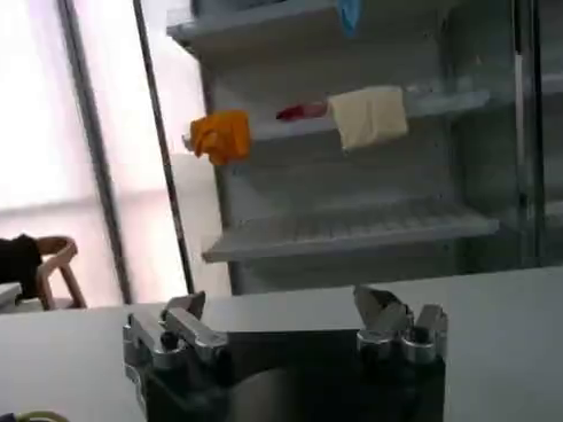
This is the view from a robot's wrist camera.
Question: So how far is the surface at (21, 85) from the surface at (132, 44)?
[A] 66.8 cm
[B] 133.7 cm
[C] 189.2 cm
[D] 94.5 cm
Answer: [A]

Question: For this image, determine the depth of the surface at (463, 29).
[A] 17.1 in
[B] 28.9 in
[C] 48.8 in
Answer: [C]

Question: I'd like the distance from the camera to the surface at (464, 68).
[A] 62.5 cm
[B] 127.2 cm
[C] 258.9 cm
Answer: [B]

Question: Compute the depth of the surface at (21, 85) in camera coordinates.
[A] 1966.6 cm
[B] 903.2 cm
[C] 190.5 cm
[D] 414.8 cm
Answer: [C]

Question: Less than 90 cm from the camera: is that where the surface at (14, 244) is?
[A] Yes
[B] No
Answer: [B]

